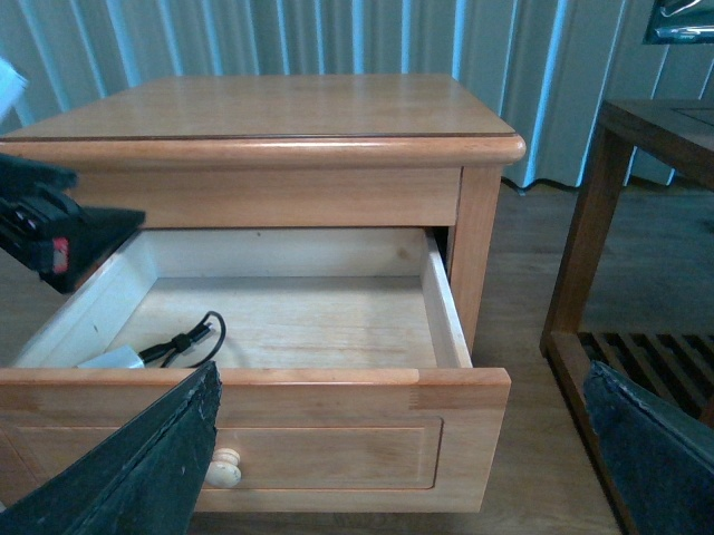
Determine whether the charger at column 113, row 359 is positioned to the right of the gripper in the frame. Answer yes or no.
No.

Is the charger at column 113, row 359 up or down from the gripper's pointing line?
down

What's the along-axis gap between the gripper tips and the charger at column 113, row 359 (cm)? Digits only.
22.9

